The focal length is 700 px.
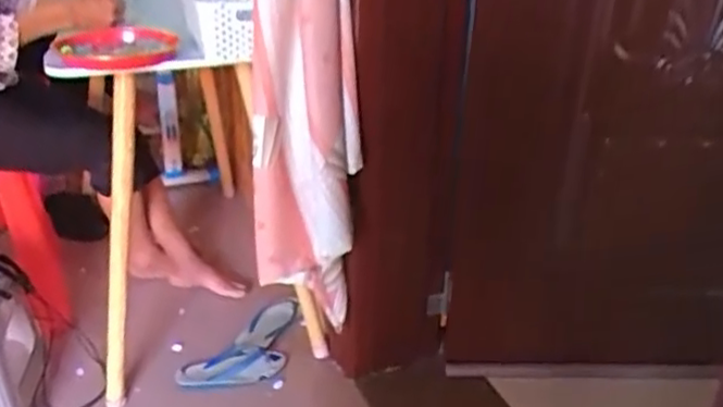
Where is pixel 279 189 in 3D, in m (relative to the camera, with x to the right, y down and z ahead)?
(-0.154, -0.026, 1.338)

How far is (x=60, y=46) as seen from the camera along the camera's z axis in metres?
1.239

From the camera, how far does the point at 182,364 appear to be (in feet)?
5.441

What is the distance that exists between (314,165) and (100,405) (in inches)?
28.83

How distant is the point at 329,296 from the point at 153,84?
1182 millimetres

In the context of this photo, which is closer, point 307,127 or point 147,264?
point 307,127

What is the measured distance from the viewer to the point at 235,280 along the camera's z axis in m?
1.922

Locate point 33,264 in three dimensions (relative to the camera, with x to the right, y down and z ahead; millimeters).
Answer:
(-738, 138, 1603)

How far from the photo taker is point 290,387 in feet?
5.256

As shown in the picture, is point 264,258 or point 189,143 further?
point 189,143

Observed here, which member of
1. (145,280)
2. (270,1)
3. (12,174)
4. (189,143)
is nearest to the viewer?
(270,1)

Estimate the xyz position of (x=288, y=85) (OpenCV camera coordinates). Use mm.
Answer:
(-124, -201, 1201)

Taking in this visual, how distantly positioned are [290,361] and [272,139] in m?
0.632

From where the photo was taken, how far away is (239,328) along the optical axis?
5.665 feet

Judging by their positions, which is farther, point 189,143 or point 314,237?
point 189,143

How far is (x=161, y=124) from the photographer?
2.372m

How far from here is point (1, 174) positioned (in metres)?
1.535

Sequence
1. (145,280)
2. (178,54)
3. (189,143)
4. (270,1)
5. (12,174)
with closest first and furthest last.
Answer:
(270,1), (178,54), (12,174), (145,280), (189,143)

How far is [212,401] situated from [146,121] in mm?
1180

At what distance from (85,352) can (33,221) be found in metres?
0.313

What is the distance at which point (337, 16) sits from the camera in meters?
1.178

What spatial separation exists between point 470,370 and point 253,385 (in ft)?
1.643

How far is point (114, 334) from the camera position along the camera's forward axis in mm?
1491
